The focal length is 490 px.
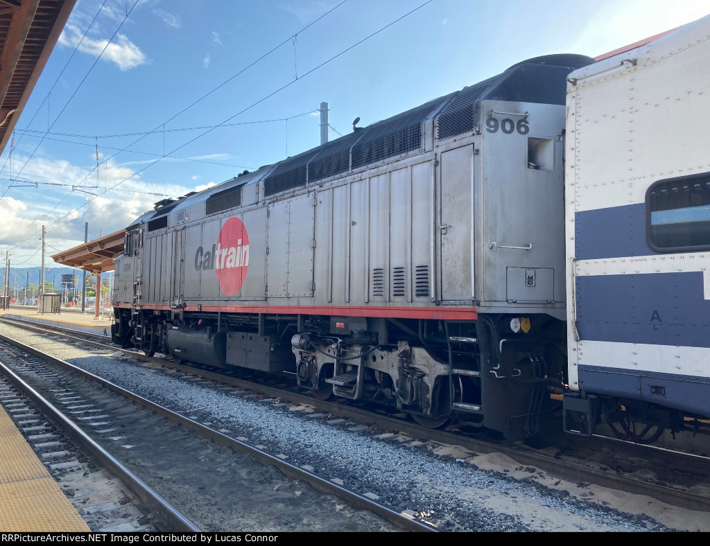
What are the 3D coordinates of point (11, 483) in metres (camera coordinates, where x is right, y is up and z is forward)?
(-3.36, -2.06, 4.75)

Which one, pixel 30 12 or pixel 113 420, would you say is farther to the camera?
pixel 113 420

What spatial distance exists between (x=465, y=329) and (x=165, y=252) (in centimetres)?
1081

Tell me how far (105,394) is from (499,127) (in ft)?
29.2

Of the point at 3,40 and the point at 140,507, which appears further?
the point at 3,40

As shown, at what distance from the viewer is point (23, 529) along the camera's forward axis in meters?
3.70

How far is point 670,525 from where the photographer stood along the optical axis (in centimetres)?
383

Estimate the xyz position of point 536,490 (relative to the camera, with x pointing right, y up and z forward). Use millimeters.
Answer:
(1724, -2073, 4621)

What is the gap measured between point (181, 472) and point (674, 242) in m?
5.36

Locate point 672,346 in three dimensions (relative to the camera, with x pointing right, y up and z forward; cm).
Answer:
(256, -59, 391)

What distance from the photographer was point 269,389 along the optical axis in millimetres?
9445

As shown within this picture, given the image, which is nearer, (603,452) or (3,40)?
(603,452)

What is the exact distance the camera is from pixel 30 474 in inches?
198

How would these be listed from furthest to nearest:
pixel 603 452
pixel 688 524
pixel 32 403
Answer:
pixel 32 403 → pixel 603 452 → pixel 688 524

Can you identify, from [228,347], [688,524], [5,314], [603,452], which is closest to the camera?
[688,524]

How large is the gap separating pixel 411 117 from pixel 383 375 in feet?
12.6

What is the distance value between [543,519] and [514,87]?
15.4 feet

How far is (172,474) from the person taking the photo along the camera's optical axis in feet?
17.5

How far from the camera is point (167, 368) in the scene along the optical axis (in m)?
13.2

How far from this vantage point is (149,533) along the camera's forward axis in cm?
382

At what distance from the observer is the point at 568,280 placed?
4.72 m

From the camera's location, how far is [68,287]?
71.3 m

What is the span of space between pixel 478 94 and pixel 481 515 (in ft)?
15.4
